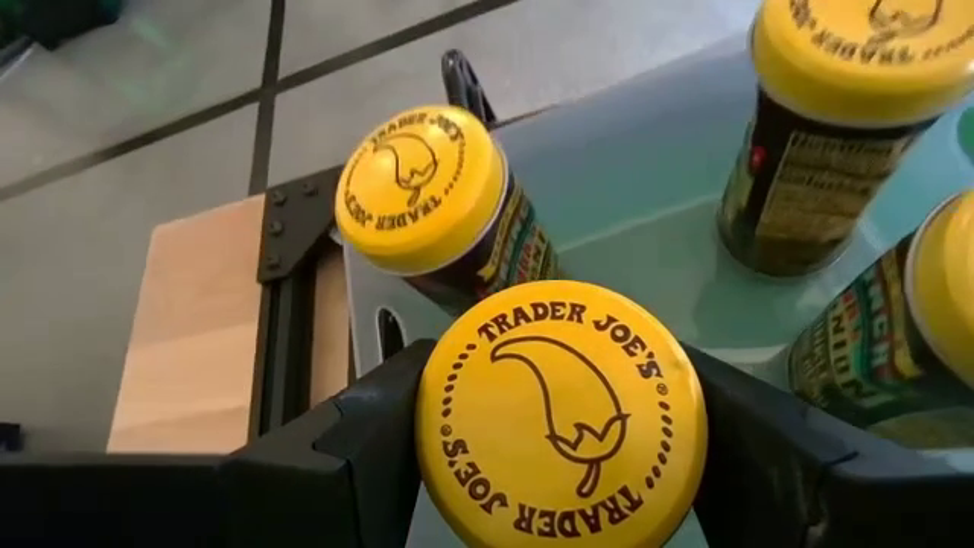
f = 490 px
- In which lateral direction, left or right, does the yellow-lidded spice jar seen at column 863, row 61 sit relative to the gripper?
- Right
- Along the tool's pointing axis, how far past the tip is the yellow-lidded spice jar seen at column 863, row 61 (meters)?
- 0.02 meters
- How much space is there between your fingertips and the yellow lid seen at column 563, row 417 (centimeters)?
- 3 centimeters
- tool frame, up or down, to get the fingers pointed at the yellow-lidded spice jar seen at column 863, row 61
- Up
